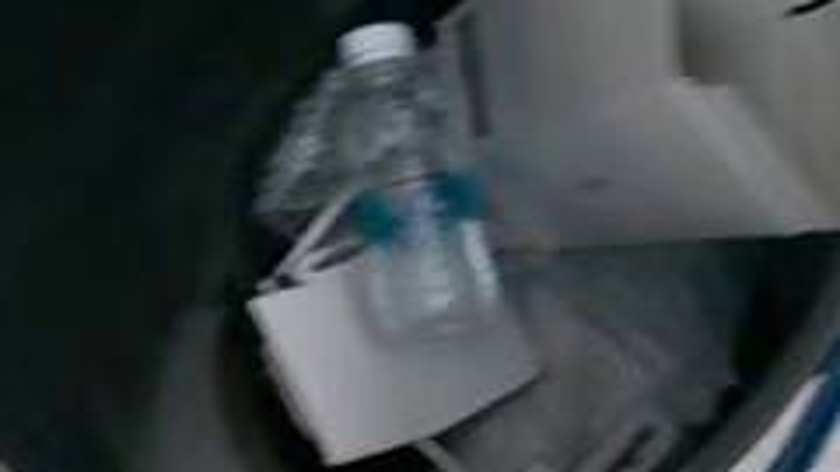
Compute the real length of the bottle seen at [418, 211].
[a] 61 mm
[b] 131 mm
[b]

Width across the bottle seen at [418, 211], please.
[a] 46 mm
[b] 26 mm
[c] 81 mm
[a]

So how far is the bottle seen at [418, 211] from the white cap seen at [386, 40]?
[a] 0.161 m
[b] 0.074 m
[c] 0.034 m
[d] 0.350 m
[b]

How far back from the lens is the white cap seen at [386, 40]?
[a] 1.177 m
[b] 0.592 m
[b]

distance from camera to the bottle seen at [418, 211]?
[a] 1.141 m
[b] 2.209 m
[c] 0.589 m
[c]

